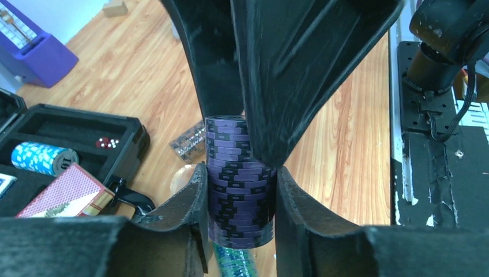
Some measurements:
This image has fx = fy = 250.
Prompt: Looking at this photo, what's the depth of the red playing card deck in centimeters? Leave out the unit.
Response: 27.6

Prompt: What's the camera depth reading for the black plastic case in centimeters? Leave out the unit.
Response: 38.6

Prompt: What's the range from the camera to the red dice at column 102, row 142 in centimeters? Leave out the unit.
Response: 34.5

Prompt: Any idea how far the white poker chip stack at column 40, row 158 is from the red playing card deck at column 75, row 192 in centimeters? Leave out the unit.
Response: 8.9

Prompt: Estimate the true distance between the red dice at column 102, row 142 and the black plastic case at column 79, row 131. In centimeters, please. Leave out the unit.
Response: 7.5

